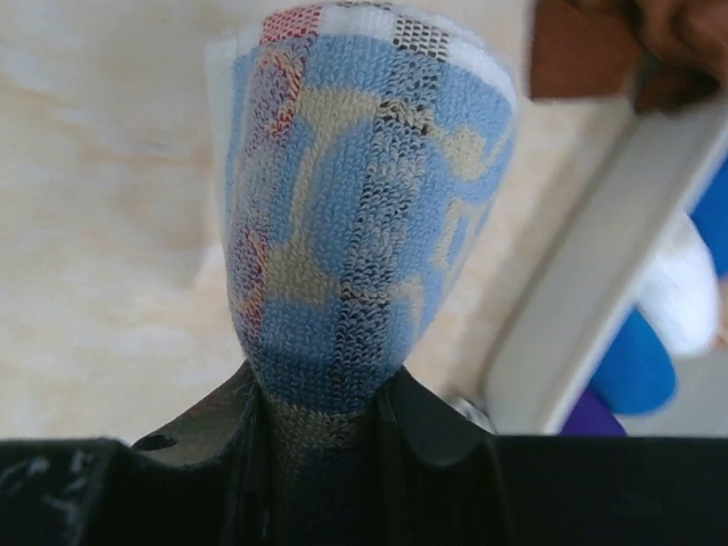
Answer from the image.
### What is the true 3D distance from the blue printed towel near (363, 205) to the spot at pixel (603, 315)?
26.7 cm.

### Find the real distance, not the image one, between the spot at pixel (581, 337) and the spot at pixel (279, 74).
28.2 cm.

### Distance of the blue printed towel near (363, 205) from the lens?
8.8 cm.

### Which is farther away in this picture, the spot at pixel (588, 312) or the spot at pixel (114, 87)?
The spot at pixel (588, 312).

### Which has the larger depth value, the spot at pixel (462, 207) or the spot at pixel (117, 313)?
The spot at pixel (117, 313).

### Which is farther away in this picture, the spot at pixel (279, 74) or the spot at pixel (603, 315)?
The spot at pixel (603, 315).

